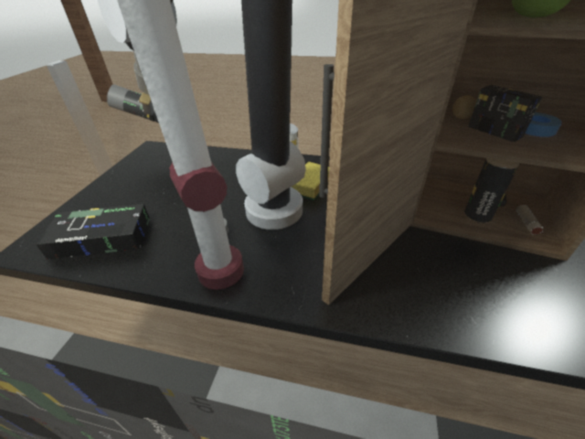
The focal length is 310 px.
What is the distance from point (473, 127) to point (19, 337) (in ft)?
2.24

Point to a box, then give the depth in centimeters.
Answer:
[504,112], 52.6 centimeters

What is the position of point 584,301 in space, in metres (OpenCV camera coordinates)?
(0.465, 0.130, 0.499)

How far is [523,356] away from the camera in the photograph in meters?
0.43

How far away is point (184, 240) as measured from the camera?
0.63 meters

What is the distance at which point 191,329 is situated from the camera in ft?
4.04

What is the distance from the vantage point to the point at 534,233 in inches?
23.77

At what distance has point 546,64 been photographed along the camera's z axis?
1.836 feet

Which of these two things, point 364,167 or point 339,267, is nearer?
point 364,167

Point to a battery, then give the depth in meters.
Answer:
(529, 219), 0.612 meters

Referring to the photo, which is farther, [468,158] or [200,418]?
[468,158]

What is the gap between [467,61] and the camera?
60.1 centimetres

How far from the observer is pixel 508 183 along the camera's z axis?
1.884 ft

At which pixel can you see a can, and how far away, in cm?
(490, 189), 58.5 cm

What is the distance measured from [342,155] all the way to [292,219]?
324 millimetres

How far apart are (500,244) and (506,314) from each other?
0.532 feet

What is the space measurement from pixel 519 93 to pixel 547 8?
11.7cm

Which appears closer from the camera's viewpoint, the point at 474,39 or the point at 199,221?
the point at 199,221

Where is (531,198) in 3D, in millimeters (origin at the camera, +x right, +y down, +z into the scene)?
(531, -46, 695)

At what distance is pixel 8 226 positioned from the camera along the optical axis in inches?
69.15
